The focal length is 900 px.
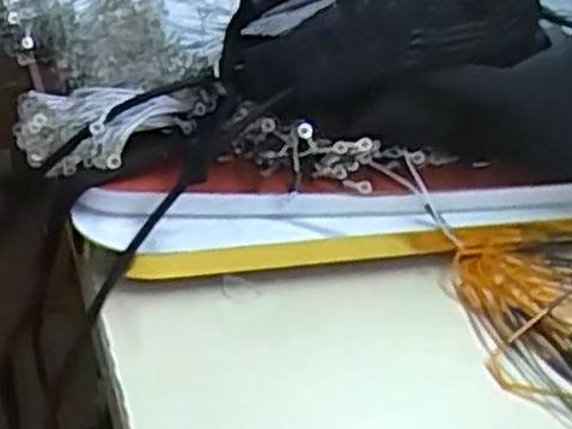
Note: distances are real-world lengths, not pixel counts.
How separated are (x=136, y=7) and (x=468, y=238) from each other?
0.249 meters

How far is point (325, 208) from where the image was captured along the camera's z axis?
526 mm

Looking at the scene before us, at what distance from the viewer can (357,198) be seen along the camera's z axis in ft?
1.737

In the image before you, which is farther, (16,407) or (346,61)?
(16,407)

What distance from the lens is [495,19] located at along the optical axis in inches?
20.70

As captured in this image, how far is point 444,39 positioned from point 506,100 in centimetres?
6.8

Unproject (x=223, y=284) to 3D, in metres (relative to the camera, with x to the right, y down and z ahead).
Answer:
(-0.035, 0.039, 0.503)

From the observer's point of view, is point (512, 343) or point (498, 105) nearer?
point (512, 343)

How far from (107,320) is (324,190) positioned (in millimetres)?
151

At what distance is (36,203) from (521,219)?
29.6 centimetres

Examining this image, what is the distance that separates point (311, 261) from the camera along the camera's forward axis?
514 mm

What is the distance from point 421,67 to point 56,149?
0.218m

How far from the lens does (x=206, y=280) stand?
50.0 centimetres

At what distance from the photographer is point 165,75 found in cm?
54.4

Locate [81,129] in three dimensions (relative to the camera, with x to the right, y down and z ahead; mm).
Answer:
(-116, -48, 508)

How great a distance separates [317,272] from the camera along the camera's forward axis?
51.7 centimetres

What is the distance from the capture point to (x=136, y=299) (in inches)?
18.89

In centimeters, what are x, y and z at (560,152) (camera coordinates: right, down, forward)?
(18.2, -4.1, 59.8)

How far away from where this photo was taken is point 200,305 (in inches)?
19.34

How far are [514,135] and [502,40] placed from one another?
0.223ft

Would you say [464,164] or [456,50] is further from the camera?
[464,164]
